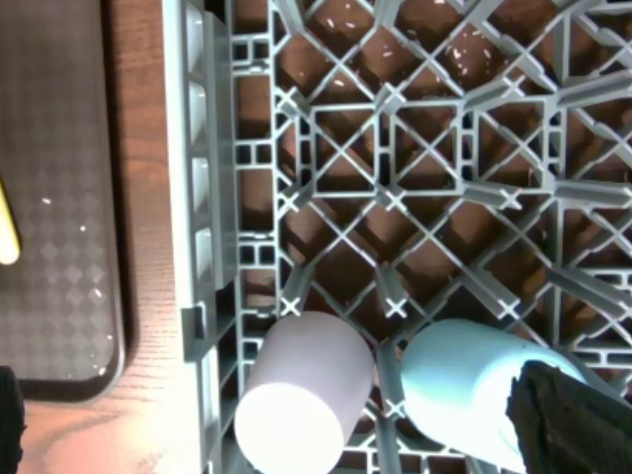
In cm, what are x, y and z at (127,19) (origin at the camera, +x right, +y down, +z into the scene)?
(-13.1, -15.2, 33.2)

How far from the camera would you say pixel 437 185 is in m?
0.33

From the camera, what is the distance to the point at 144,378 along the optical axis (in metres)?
0.37

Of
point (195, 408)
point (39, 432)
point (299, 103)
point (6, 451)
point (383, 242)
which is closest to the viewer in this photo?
point (6, 451)

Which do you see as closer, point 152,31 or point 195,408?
point 195,408

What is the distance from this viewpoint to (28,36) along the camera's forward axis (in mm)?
335

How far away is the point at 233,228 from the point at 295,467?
0.15 metres

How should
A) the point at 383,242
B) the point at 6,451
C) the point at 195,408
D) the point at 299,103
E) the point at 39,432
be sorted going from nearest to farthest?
the point at 6,451 < the point at 195,408 < the point at 299,103 < the point at 383,242 < the point at 39,432

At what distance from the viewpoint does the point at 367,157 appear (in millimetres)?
329

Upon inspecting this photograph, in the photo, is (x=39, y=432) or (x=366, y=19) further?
(x=39, y=432)

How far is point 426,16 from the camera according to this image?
1.050 feet

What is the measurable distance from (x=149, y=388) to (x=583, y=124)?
343 mm

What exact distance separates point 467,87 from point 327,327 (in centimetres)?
17.4

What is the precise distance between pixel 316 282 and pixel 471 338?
0.348 ft

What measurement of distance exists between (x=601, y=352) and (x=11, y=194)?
16.40 inches

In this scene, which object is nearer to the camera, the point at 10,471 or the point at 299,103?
the point at 10,471

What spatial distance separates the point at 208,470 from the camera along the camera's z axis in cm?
28.6

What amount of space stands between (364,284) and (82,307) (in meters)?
0.21

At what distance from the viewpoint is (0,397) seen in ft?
0.28

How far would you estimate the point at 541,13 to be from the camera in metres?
0.31

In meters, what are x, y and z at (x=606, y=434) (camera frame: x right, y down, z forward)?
(0.038, 0.026, 0.072)

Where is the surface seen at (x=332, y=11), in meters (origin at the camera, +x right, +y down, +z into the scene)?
(0.010, -0.145, 0.322)

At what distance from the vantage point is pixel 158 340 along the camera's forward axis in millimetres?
366
